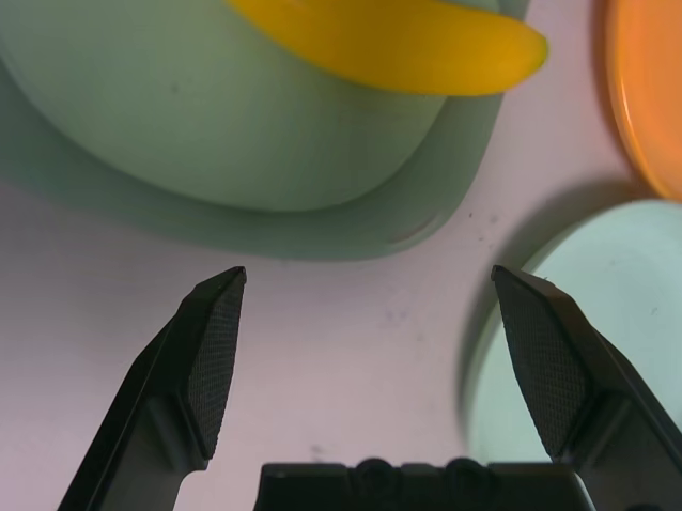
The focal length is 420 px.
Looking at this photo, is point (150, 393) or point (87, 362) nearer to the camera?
point (150, 393)

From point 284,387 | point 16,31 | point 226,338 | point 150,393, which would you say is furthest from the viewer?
point 284,387

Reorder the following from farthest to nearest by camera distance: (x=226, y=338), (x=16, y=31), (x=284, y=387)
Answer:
(x=284, y=387) → (x=16, y=31) → (x=226, y=338)

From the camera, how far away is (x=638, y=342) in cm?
25.1

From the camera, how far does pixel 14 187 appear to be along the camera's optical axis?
15.1 cm

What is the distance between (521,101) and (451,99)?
0.128ft

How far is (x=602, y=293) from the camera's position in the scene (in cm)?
23.3

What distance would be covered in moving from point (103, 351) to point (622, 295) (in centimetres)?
26.7

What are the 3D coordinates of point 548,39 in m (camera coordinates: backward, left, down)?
(-0.204, -0.101, -0.106)

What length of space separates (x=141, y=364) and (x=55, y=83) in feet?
0.402

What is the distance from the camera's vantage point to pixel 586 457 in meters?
0.083

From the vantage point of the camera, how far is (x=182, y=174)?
0.545ft

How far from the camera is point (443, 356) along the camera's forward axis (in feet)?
0.710

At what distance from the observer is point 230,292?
11.1 cm

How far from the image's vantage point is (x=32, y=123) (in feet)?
0.485

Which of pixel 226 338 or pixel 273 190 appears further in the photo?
pixel 273 190

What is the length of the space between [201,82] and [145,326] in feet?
0.331

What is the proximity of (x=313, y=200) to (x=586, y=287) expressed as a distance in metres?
0.157

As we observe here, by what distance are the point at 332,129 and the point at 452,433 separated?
0.169m

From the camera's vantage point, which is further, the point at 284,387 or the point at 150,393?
the point at 284,387

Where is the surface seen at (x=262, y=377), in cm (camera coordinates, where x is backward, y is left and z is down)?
(-19.1, 3.6, 5.6)

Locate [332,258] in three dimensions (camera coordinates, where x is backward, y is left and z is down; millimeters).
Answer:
(-190, 4, 1)

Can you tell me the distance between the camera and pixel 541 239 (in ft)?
0.732
